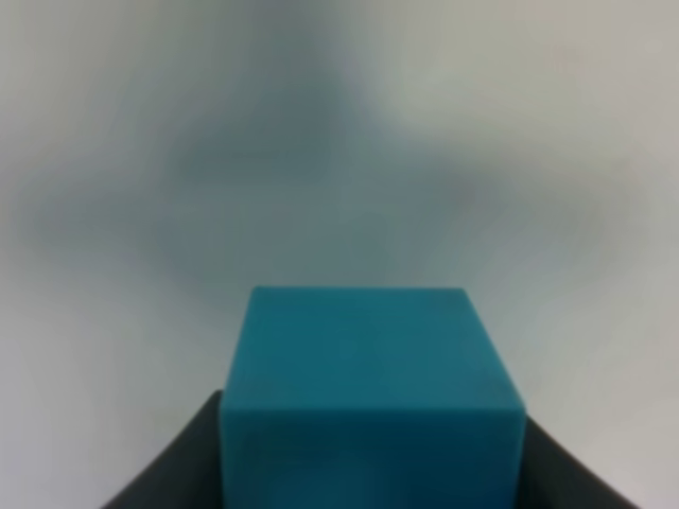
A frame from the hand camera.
Say the depth of point column 388, row 277.
(A) 0.15 metres (B) 0.50 metres (C) 0.28 metres
A
Tell me how far into the scene point column 242, row 306 sits, measured from the camera.
(A) 0.02 metres (B) 0.07 metres (C) 0.15 metres (D) 0.04 metres
C
Determine whether point column 70, row 311 is located at a distance greater than 0.07 metres from the camera.
(A) Yes (B) No
A
How far back from the lens is point column 580, row 93?
(A) 0.61 metres (B) 0.23 metres (C) 0.37 metres (D) 0.14 metres
D
Depth of point column 376, row 212 from the viewer?
(A) 0.14 metres (B) 0.06 metres (C) 0.23 metres (D) 0.09 metres
A
Guess how far point column 279, row 125 is from the lens.
(A) 0.06 metres (B) 0.09 metres (C) 0.14 metres
C
How far does point column 46, row 378 lie from the point of view of this shot?
(A) 0.26 metres (B) 0.16 metres
B
